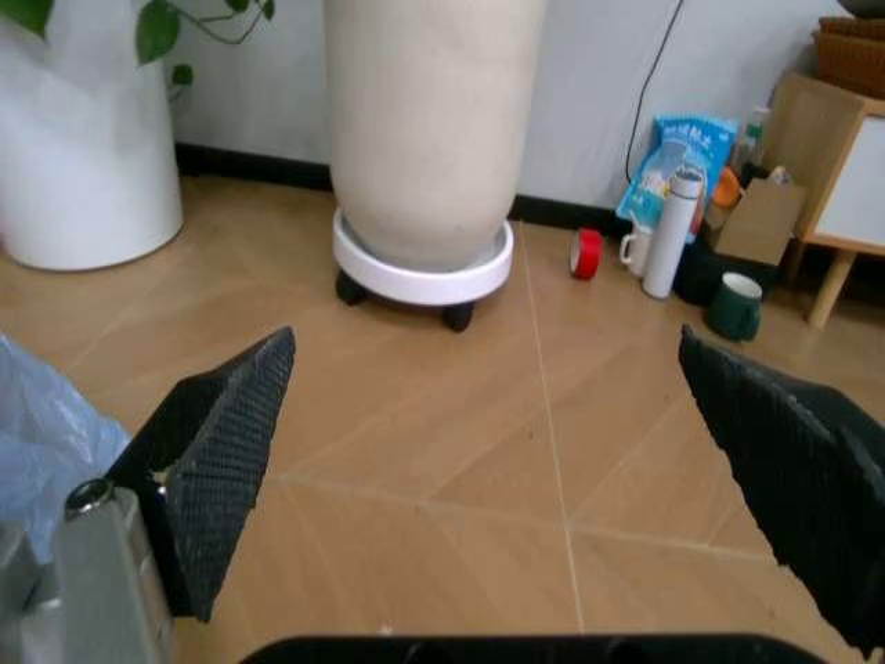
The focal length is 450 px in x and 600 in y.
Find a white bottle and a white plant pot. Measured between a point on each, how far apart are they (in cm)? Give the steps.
White bottle: at (669, 233), depth: about 103.4 cm
White plant pot: at (429, 125), depth: about 72.2 cm
Difference in the image plane: about 55.8 cm
Depth difference = 103.4 - 72.2 = 31.2 cm
Distance = sqrt(difference in the image plane^2 + depth difference^2) = sqrt(55.8^2 + 31.2^2) = 63.9 cm
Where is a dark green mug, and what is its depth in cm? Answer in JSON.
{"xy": [734, 305], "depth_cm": 96.7}
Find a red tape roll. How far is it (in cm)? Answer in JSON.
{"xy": [587, 253], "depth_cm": 107.4}
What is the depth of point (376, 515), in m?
0.617
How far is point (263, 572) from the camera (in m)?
0.547
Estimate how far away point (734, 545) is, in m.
0.644
